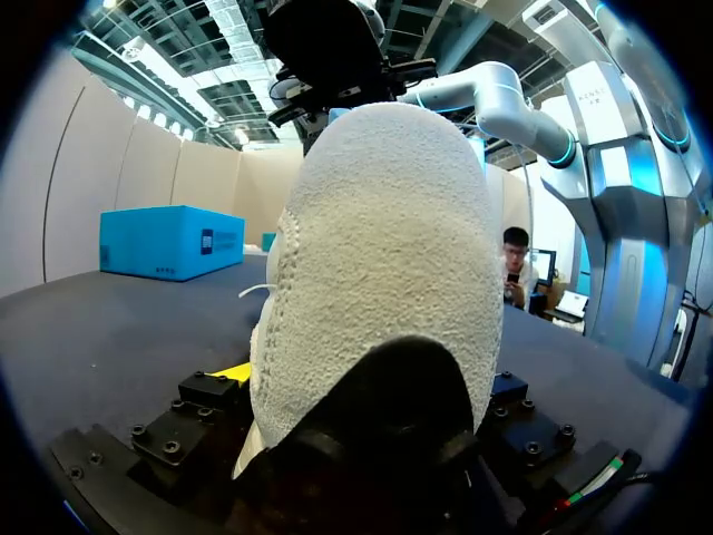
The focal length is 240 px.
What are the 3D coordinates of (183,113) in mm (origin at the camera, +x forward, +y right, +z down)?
(3757, -4404, -4113)

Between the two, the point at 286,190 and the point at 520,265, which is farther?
the point at 286,190

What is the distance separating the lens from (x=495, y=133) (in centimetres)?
37.7

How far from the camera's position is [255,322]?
234 millimetres

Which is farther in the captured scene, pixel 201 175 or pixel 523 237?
pixel 201 175

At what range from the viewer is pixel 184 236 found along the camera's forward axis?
1.138 ft

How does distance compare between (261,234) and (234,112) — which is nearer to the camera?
(261,234)

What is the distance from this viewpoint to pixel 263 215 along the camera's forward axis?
2.469 metres

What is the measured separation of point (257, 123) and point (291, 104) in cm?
670.6

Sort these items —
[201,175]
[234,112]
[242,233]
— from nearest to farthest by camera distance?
[242,233] → [201,175] → [234,112]

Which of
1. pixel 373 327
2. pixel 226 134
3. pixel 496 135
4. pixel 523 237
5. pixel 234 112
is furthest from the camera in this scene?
pixel 226 134

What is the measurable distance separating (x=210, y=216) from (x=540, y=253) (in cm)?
263.4

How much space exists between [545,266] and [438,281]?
2565 millimetres

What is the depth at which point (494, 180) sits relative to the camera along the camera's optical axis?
2121 millimetres

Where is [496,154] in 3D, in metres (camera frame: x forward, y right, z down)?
(3.346, 2.596, -2.176)

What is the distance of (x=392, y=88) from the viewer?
0.433 feet

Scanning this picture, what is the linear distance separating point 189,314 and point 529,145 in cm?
71.2

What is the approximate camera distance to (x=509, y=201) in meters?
2.170

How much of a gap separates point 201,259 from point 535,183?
3709mm

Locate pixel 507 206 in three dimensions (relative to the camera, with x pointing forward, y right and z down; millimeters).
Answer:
(2167, 1714, -744)

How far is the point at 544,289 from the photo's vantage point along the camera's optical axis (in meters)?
1.835

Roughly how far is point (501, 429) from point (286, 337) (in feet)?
0.218

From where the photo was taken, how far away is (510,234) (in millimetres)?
1275
